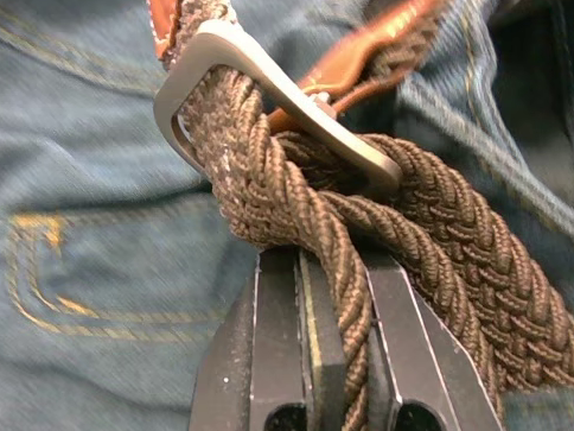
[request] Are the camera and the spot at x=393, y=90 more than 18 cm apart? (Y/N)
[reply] N
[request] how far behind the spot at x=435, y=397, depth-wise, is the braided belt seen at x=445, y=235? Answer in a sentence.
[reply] Along the optical axis, the braided belt seen at x=445, y=235 is offset behind the spot at x=435, y=397 by 2.8 cm.
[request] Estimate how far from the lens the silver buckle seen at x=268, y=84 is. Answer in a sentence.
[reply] Seen from the camera, the silver buckle seen at x=268, y=84 lies at a depth of 7.6 cm.
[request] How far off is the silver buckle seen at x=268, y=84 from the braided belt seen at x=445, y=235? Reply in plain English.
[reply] Straight-line distance, the braided belt seen at x=445, y=235 to the silver buckle seen at x=268, y=84: 4.1 cm.
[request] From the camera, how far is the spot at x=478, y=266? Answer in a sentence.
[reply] The distance between the lens and the spot at x=478, y=266 is 8.1 cm.
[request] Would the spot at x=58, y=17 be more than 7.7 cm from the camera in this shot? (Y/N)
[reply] Y
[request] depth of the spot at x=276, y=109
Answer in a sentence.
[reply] Relative to the camera, the spot at x=276, y=109 sits at a depth of 8.2 cm.
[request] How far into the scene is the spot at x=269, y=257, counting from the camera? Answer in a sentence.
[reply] The photo places the spot at x=269, y=257 at a depth of 7.5 cm.
